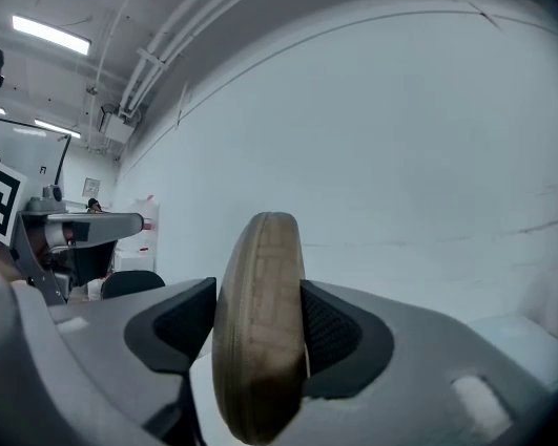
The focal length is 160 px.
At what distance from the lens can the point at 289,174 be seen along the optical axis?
57.1 cm

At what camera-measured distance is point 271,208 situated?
59.7 cm

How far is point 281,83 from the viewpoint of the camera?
2.001ft

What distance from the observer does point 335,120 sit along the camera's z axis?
1.617 ft

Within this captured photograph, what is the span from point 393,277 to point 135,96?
281.4cm

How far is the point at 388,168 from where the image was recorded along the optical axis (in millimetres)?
417

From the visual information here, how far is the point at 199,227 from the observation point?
2.627ft

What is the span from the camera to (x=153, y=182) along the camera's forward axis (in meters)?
1.26

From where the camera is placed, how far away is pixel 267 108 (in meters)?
0.64

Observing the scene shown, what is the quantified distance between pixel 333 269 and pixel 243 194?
1.499 feet

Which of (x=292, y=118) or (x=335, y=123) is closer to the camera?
(x=335, y=123)

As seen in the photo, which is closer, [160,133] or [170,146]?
[170,146]

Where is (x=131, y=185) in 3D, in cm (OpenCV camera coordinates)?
(-225.1, -53.6, 179.7)

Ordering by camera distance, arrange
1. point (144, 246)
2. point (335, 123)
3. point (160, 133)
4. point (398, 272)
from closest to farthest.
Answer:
point (398, 272) → point (335, 123) → point (144, 246) → point (160, 133)

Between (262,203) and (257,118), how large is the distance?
0.43 meters

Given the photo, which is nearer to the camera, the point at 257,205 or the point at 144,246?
the point at 257,205

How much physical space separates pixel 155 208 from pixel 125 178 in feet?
7.79

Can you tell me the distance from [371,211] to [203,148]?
0.96 meters

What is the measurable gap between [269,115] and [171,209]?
2.990 feet

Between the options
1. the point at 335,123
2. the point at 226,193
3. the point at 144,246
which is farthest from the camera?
the point at 144,246

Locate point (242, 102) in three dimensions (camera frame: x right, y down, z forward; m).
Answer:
(-0.192, -0.677, 0.728)

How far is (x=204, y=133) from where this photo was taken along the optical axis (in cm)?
88.0

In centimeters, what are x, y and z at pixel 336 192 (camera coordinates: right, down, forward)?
(18.4, -9.3, 48.9)
